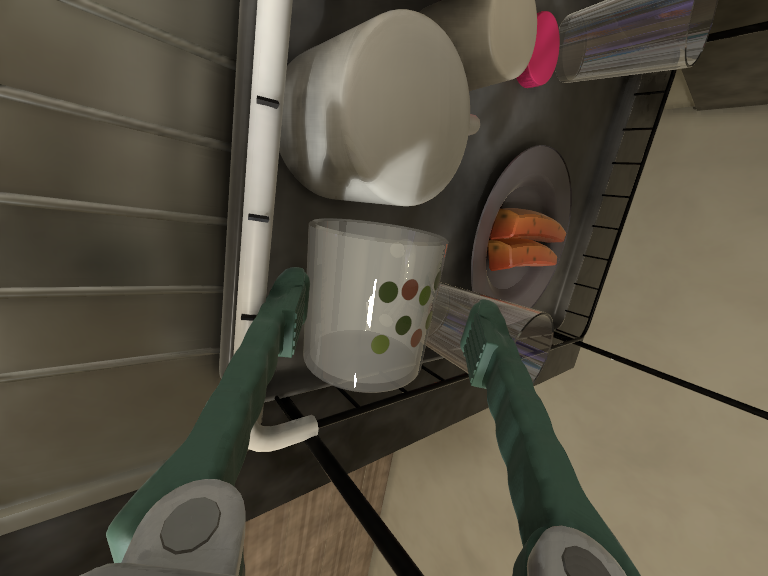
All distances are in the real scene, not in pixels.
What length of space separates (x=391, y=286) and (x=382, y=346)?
3.3 centimetres

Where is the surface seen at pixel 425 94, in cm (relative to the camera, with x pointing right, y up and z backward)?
(1.8, 8.5, -14.0)

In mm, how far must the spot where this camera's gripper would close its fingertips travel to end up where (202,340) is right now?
108

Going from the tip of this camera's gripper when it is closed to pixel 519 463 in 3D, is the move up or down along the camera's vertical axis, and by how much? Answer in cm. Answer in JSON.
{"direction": "down", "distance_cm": 4.0}

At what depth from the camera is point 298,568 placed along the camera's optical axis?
1.56m

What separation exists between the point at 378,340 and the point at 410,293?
29mm

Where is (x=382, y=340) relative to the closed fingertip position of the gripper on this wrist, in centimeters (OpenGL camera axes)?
(-0.3, -1.4, 1.4)

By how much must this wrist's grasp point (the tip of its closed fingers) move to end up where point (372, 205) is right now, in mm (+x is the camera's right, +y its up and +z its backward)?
(-10, 71, -48)

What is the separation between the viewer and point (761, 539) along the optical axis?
766 millimetres

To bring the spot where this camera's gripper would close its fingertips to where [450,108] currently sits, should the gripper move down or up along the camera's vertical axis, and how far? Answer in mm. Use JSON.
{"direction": "up", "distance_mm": 99}

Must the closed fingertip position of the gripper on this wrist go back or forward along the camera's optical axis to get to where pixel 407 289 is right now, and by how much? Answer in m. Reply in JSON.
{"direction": "back", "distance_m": 0.019}

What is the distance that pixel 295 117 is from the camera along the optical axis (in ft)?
0.49

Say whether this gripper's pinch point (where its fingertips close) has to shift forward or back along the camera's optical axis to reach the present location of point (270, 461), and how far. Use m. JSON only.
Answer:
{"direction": "forward", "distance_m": 0.064}

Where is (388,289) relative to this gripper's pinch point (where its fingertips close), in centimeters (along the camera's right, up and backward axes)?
(0.0, 1.2, 2.2)

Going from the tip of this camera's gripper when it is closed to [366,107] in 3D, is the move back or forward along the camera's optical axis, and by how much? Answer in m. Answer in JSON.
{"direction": "back", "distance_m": 0.052}

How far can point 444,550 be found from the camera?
152.0 centimetres

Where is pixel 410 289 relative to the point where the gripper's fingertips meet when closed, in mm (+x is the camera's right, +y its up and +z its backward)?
(11, 12, 18)

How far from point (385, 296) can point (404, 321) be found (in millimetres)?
18

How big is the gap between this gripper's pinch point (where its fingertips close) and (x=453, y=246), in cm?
14.2

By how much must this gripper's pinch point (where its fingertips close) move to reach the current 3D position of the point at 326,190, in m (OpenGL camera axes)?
(-0.034, 0.067, 0.000)
